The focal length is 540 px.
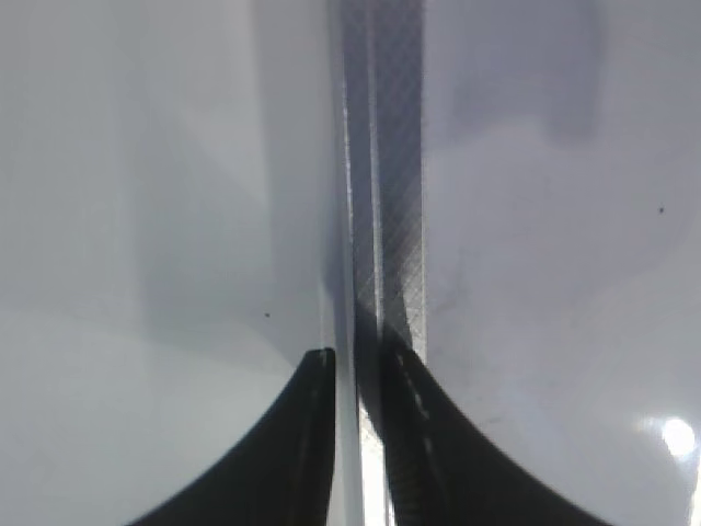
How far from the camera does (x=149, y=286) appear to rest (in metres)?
0.124

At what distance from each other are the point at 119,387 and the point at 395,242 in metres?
0.076

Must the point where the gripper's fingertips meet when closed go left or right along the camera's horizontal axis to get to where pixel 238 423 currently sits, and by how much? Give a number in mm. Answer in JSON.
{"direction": "left", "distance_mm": 31}

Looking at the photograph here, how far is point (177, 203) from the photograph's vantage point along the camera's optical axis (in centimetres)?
11.9

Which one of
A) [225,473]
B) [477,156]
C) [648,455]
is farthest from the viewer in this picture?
[648,455]

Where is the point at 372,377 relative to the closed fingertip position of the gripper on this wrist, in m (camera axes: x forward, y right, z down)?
(-0.004, 0.002, -0.003)

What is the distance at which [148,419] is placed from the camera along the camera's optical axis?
13.3 cm

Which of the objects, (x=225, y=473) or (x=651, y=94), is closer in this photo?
(x=225, y=473)

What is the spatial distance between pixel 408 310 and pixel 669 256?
5.8 cm

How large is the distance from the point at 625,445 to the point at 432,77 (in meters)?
0.098

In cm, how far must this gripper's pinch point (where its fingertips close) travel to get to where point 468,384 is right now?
2.4

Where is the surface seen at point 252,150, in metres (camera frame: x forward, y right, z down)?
(0.116, -0.021, -0.020)

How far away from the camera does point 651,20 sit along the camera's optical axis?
0.365 feet

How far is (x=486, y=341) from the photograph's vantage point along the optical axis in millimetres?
118

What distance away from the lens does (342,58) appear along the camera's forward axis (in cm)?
10.3

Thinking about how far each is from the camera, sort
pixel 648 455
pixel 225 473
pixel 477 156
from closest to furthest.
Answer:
pixel 225 473 → pixel 477 156 → pixel 648 455

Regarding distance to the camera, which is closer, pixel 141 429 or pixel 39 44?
pixel 39 44

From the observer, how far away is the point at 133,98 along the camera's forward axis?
0.112 m

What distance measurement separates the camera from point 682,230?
11.6cm

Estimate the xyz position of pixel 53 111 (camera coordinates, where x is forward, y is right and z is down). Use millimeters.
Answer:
(111, -61, -27)

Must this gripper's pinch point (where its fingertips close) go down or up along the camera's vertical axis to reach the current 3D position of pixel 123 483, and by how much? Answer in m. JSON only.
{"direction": "down", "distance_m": 0.029}

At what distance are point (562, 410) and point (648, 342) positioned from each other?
0.025m

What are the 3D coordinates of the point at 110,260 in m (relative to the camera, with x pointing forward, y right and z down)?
(0.121, -0.054, 0.003)

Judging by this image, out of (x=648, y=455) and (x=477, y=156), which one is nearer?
(x=477, y=156)

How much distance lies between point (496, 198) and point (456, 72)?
0.026 m

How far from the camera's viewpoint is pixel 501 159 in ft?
0.353
